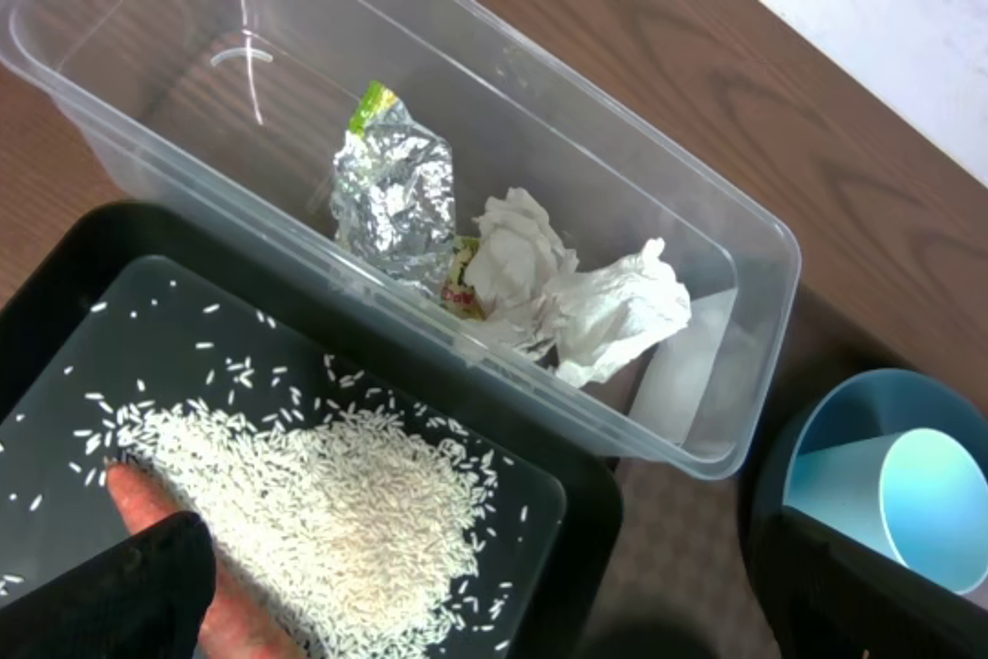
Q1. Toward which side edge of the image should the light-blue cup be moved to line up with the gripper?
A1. left

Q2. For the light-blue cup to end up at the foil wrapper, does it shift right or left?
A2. left

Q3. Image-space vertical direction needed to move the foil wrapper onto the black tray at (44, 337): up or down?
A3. down

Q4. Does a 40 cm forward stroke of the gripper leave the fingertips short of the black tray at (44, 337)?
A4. no

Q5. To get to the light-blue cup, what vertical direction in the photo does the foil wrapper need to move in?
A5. down

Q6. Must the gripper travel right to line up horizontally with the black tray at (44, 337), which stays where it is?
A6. no

